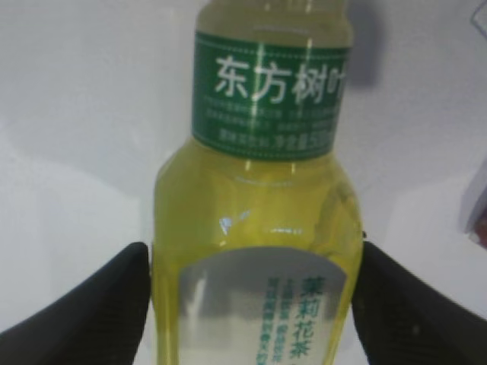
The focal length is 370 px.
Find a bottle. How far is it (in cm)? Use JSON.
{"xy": [257, 250], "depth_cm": 8.7}
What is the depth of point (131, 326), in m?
0.102
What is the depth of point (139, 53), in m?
0.125
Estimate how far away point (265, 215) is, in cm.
8.7
